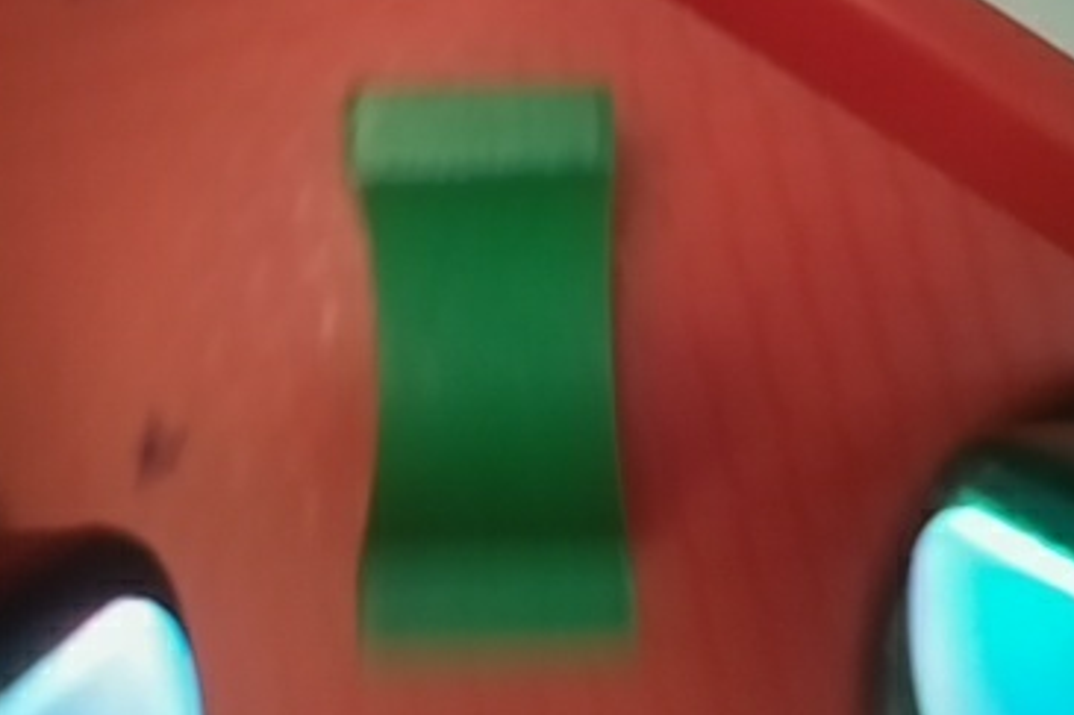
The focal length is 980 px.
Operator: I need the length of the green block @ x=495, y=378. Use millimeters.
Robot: The span of the green block @ x=495, y=378 along its longest direction is 73 mm.
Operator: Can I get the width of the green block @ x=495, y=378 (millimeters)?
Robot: The green block @ x=495, y=378 is roughly 31 mm across.
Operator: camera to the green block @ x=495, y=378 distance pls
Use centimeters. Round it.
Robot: The depth of the green block @ x=495, y=378 is 13 cm.
